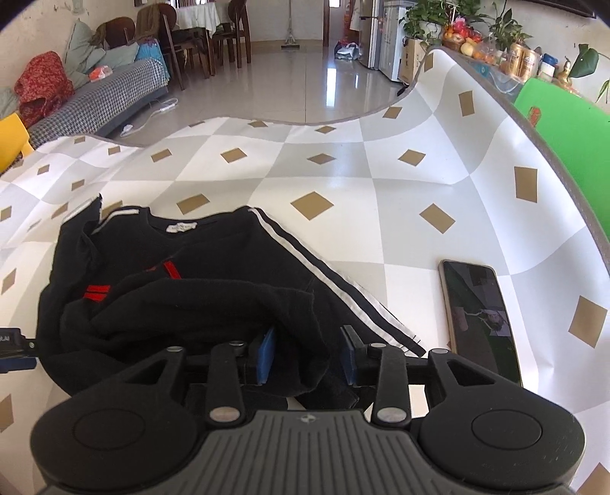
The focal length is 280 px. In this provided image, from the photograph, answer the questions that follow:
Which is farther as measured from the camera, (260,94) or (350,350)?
(260,94)

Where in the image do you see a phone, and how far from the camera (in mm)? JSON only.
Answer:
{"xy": [480, 316], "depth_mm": 248}

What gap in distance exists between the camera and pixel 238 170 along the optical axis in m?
0.48

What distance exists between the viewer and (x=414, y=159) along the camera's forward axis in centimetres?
48.2

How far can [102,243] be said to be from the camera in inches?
11.80

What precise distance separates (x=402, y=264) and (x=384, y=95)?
1924mm

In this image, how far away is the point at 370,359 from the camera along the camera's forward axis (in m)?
0.09

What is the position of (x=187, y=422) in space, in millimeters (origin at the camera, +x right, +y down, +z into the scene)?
(-26, 34, 50)

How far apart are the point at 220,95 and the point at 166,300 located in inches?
79.15

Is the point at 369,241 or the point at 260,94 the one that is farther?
the point at 260,94

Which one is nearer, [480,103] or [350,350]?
[350,350]

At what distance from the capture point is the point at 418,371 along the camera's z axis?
3.26 inches

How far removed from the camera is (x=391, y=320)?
257mm

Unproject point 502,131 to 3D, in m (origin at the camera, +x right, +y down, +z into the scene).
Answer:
(0.277, -0.188, 0.299)

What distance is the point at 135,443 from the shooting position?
1.60 inches

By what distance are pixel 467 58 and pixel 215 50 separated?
2345 mm

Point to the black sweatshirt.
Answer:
(214,282)

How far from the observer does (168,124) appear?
1350 mm

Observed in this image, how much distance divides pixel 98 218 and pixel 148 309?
0.866 ft
